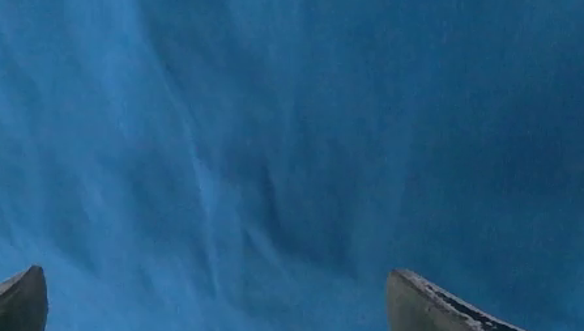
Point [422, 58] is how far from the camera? I'd estimate 7 in.
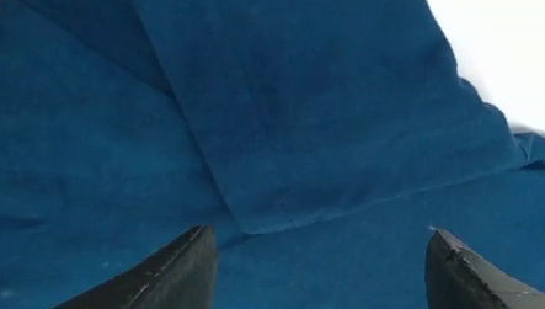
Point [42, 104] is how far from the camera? I'd estimate 7 in.
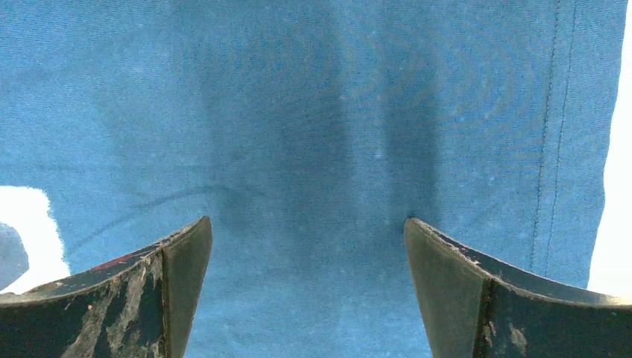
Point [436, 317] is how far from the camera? I'd estimate 4 in.
